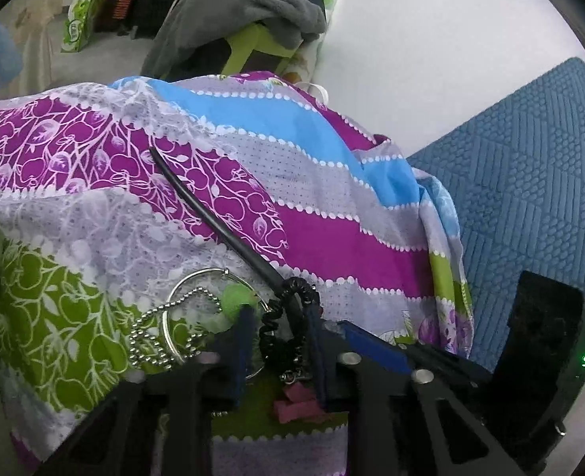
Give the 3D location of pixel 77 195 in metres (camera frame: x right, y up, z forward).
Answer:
(-0.098, 0.021, 0.079)

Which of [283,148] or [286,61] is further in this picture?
[286,61]

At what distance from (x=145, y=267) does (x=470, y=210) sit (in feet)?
1.109

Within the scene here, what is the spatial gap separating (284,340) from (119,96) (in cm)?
18.4

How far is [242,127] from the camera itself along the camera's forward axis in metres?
0.191

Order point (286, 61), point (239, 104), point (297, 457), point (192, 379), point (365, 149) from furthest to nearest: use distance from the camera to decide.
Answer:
point (286, 61)
point (365, 149)
point (239, 104)
point (297, 457)
point (192, 379)

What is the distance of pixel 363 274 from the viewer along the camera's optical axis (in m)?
0.219

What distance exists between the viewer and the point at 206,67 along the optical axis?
492mm

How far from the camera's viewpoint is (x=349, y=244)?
0.693 ft

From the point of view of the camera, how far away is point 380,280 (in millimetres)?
232

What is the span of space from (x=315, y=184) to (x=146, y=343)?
18.3cm

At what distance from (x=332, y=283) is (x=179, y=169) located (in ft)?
0.439

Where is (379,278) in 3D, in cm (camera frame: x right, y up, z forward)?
(8.8, -4.0, 23.3)

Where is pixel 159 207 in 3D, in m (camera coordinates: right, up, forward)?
(-0.071, 0.017, 0.117)

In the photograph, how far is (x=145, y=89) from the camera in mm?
123

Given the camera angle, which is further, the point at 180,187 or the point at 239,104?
the point at 239,104

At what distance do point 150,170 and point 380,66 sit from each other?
55.8cm

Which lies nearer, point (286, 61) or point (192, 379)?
point (192, 379)

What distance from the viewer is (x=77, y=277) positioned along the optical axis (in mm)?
74

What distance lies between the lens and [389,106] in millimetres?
432

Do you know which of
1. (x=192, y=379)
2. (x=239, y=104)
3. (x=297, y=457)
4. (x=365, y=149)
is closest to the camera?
(x=192, y=379)

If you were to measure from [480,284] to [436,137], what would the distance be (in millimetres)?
255

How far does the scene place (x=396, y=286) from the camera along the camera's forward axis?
0.241 meters
